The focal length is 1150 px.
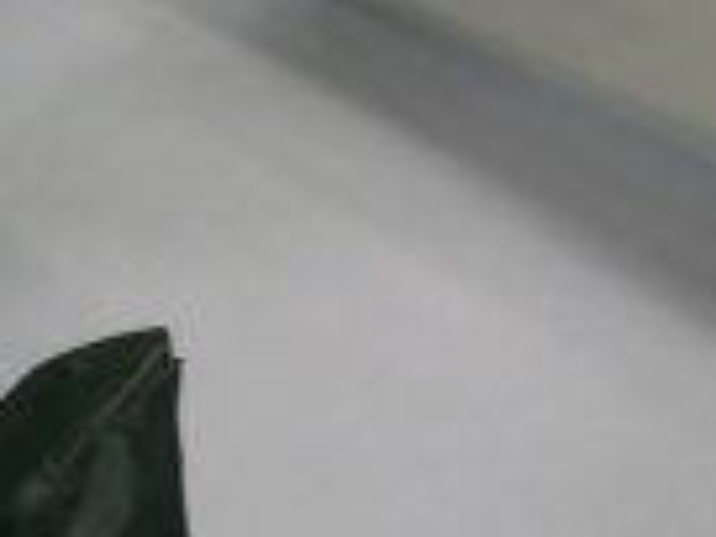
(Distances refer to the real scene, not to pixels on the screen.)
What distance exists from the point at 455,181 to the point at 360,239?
36 millimetres

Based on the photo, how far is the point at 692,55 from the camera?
350 millimetres

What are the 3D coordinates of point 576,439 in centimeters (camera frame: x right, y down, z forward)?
(5.7, 4.4, 28.9)

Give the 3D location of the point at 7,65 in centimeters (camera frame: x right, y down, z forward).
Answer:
(-14.6, -8.5, 50.6)

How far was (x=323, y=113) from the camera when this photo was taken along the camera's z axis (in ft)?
1.36

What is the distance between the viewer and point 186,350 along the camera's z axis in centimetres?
35.8

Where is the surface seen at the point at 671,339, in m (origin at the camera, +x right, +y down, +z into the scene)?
(0.084, 0.019, 0.299)

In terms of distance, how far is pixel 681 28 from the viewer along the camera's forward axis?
1.176ft

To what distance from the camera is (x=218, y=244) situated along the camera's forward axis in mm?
386

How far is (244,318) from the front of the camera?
0.36 m

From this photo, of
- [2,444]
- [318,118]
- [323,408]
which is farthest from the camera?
[318,118]

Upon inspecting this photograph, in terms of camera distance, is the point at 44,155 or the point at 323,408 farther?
the point at 44,155

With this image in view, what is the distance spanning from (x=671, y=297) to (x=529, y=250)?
0.158 feet

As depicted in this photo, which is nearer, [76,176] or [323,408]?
[323,408]

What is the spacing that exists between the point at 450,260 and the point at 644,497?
0.10 meters

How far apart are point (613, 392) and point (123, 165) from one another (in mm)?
216

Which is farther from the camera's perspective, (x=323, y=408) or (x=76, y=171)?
(x=76, y=171)

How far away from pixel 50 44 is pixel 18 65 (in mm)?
16

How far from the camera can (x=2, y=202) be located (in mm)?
441

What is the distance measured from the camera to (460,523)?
0.933ft

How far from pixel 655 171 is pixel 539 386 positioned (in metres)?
0.08

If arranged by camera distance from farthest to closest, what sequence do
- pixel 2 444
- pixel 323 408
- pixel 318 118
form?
pixel 318 118 → pixel 323 408 → pixel 2 444

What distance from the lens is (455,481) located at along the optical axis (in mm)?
293
